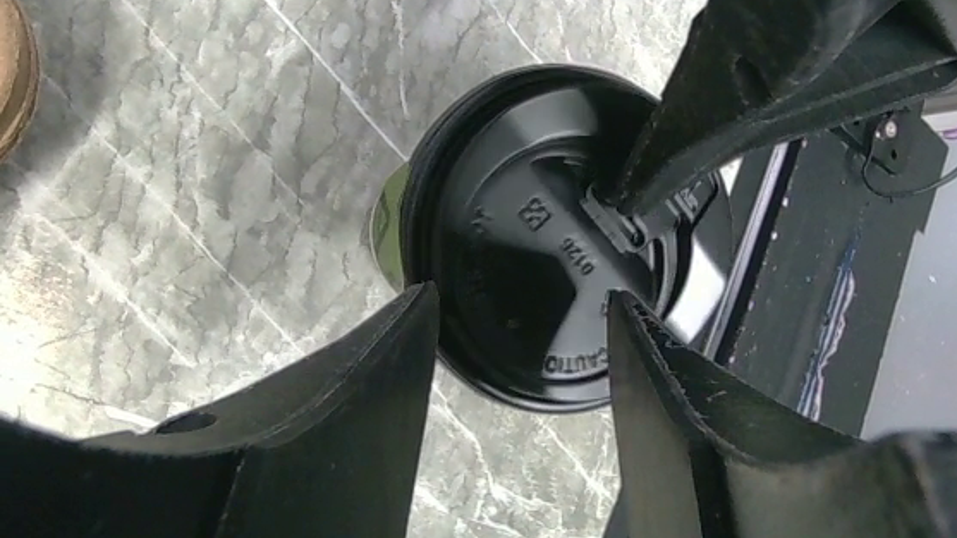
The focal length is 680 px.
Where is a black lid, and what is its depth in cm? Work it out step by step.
Location: (499, 227)
Edge pixels: (497, 78), (593, 406)
Size in the image = √((593 - 497)² + (406 - 78)²) = 342 px
True size ≈ 8.4 cm
Distance from the camera = focal length × true size / size in the image = 680 × 8.4 / 342 = 16.7 cm
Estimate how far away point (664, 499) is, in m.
0.079
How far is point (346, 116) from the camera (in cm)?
25.8
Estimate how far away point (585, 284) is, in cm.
16.5
